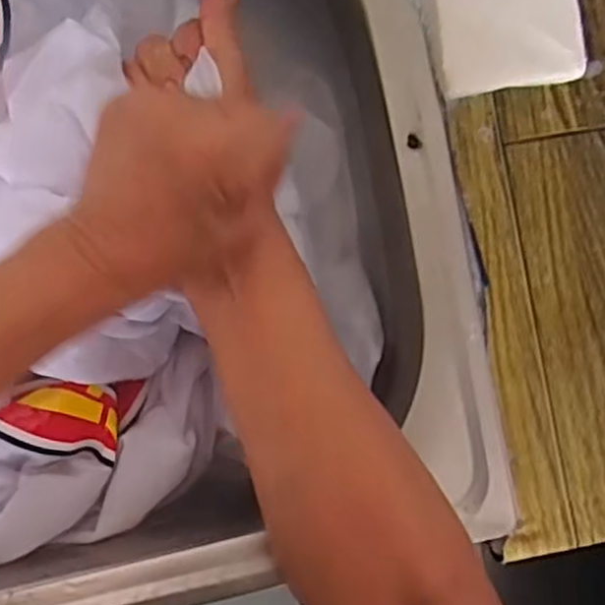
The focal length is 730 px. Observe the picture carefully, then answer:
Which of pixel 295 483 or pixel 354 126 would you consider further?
pixel 354 126

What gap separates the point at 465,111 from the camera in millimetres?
399

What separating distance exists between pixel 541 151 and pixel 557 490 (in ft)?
0.598

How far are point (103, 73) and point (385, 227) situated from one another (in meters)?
0.171

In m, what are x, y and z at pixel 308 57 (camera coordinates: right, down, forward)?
(0.003, -0.145, 0.434)

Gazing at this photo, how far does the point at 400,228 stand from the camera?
399mm

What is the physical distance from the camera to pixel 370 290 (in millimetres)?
437

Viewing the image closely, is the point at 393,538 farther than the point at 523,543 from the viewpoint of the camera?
No

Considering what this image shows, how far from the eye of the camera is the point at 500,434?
39.3 cm

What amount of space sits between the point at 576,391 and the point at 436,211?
123 millimetres

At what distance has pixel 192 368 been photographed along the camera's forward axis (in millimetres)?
405

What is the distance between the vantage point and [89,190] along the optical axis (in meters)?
0.311

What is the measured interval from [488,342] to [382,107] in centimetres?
13.8

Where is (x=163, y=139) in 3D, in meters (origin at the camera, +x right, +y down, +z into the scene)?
(-0.055, -0.065, 0.285)

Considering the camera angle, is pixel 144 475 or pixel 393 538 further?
pixel 144 475

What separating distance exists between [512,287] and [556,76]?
0.115 m

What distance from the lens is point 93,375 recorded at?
38.3 cm

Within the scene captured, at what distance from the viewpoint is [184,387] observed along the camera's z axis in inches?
15.74

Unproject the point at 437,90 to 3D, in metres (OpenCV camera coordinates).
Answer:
(0.071, -0.112, 0.393)

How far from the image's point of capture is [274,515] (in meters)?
0.340

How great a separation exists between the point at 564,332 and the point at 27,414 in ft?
0.957

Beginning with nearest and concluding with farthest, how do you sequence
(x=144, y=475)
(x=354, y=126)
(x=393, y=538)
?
(x=393, y=538) → (x=144, y=475) → (x=354, y=126)

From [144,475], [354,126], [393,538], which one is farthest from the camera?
[354,126]
